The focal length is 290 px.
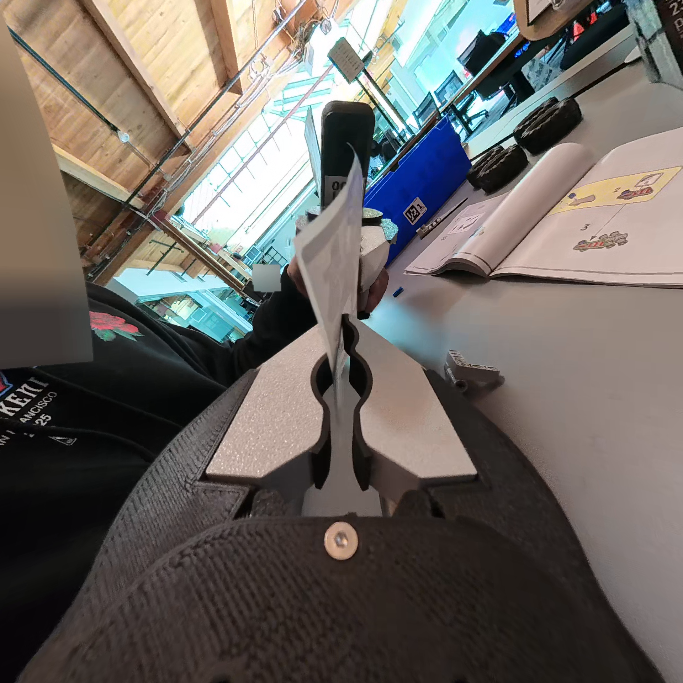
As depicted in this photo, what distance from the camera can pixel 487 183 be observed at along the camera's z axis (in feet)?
1.217

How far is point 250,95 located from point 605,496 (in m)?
6.176

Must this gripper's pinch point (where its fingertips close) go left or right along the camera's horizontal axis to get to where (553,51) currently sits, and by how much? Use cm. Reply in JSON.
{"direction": "right", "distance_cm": 224.4}

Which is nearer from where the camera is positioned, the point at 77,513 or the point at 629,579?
the point at 629,579

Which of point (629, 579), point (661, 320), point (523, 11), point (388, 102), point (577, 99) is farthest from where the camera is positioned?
point (388, 102)

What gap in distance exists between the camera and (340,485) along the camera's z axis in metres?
0.207

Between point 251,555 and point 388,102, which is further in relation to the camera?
point 388,102

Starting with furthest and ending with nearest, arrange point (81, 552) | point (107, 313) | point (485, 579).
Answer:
1. point (107, 313)
2. point (81, 552)
3. point (485, 579)

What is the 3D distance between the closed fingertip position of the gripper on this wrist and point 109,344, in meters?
0.255

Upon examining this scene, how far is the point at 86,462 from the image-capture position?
19.3cm

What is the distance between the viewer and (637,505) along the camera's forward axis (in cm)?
9.0

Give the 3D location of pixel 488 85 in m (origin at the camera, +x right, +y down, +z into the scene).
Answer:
(0.915, -1.594, 1.782)

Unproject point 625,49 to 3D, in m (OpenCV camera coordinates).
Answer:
(0.364, -0.374, 0.367)

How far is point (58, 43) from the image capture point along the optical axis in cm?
247.2

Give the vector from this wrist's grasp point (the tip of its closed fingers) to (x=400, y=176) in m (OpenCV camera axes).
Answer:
(0.100, -0.267, 0.337)

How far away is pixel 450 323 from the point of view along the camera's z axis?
0.242 meters

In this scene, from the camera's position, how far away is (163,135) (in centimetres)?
424.0

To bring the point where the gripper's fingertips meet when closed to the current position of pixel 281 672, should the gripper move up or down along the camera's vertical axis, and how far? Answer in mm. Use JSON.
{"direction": "down", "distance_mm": 57}

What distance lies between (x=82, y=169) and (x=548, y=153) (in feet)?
15.021

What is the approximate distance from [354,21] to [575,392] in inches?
278.19

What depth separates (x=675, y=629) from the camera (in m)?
0.071

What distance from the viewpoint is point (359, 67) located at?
9.649 feet

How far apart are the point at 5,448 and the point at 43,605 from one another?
0.312 ft

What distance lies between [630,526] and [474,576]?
83 mm

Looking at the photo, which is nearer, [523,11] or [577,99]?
[523,11]

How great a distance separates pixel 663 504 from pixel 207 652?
0.125 metres

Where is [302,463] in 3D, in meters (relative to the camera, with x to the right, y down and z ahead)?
(-0.009, 0.029, 0.069)
